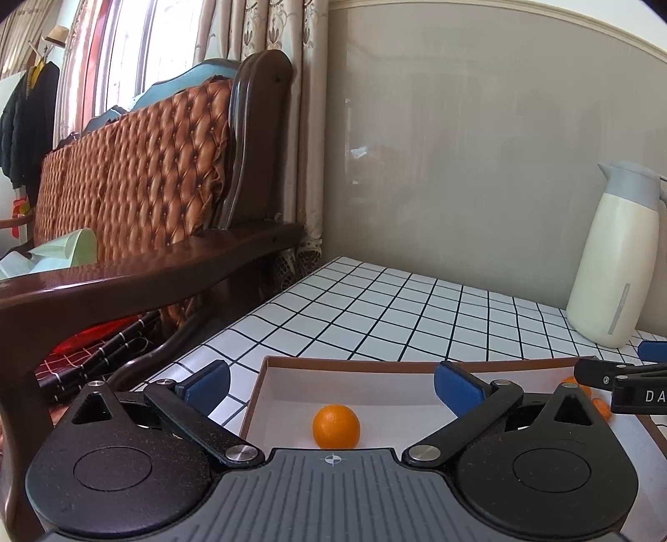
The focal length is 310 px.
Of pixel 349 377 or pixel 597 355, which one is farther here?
pixel 597 355

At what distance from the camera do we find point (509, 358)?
32.0 centimetres

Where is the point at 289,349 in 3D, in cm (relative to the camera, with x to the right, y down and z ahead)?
(-4.7, 6.4, 32.4)

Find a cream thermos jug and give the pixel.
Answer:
(613, 259)

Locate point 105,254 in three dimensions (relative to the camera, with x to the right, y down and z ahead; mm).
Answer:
(-567, -84, 622)

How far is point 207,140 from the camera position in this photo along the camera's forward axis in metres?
0.47

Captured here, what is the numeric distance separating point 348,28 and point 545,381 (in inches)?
26.64

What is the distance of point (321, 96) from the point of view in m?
0.52

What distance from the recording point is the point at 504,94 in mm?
400

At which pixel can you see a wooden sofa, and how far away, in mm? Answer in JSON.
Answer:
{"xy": [138, 259], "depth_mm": 342}

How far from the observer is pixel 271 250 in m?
0.50

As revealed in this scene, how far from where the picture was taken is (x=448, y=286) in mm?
506

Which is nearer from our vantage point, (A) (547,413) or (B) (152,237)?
(A) (547,413)

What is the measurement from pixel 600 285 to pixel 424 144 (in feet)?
1.24

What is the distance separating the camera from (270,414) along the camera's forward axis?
22.3 cm

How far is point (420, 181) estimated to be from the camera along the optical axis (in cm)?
52.8

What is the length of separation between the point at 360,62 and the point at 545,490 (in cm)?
65.4

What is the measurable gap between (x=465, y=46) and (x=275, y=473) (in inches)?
24.74

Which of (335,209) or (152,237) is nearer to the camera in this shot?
(152,237)
